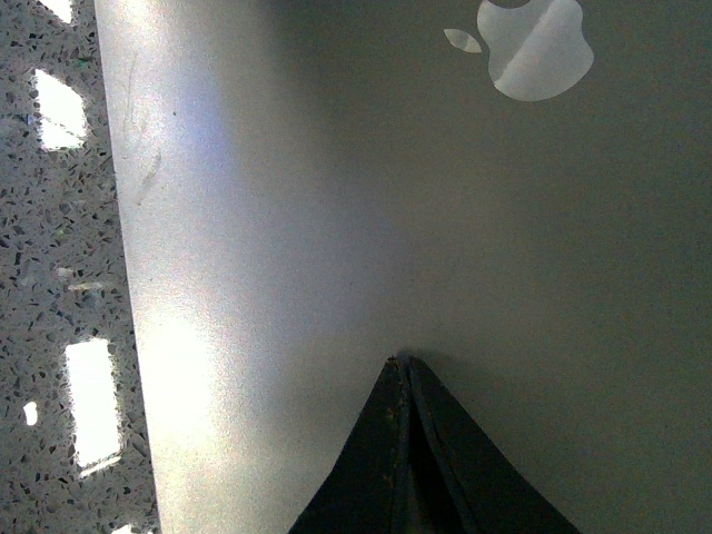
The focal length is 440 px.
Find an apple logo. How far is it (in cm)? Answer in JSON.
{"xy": [534, 47], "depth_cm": 10.6}
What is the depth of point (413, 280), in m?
0.102
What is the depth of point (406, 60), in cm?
10.7
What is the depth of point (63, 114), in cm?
11.7
